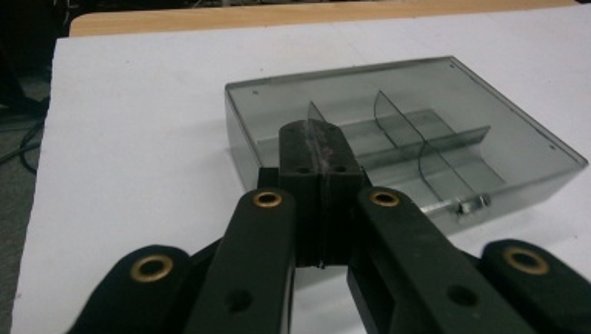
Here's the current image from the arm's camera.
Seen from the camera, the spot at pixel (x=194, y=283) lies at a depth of 6 cm.
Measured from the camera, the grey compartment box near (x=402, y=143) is 25 cm away.
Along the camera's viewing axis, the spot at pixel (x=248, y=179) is 20 cm out.
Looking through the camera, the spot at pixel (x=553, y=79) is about 36 cm away.
